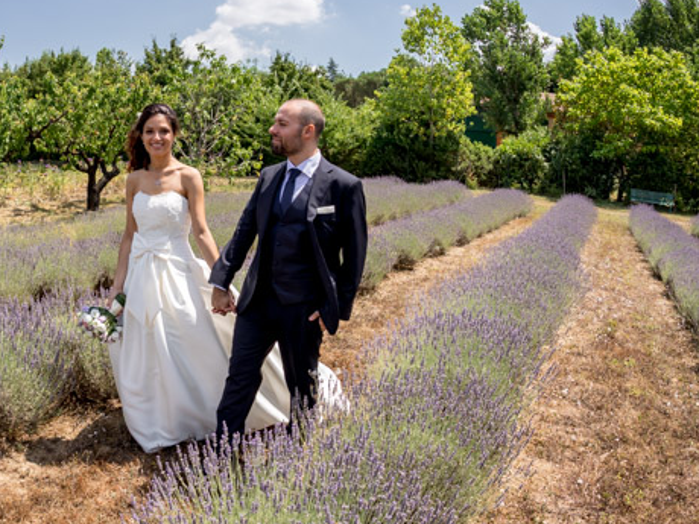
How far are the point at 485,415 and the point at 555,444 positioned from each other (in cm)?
129

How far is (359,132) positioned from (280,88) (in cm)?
551

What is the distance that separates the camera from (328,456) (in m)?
2.35

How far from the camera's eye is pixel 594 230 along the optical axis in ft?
51.5

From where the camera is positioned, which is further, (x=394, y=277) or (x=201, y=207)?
(x=394, y=277)

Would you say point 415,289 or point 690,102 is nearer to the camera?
point 415,289

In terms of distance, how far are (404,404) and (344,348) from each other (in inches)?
96.8

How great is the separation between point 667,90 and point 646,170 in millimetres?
3292

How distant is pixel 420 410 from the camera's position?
108 inches

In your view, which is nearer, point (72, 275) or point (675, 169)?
point (72, 275)

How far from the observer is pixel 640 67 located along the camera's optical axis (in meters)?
27.2

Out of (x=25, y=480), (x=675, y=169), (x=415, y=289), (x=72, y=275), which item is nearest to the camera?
(x=25, y=480)

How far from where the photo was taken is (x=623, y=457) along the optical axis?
153 inches

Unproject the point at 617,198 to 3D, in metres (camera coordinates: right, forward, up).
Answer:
(10.51, 27.18, 2.49)

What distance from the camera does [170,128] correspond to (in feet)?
11.1

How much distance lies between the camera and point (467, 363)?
11.3 feet

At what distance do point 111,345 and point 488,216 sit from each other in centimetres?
1133

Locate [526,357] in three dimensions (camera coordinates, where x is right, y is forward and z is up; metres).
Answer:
(1.03, 3.91, -0.59)

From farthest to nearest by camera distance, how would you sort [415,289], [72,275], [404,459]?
1. [415,289]
2. [72,275]
3. [404,459]

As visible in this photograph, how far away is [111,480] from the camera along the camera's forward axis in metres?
3.06

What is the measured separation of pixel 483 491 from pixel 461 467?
0.83 feet

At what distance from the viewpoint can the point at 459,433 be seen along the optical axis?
8.97ft

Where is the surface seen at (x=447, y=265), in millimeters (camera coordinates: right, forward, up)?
(1363, 9386, -63)
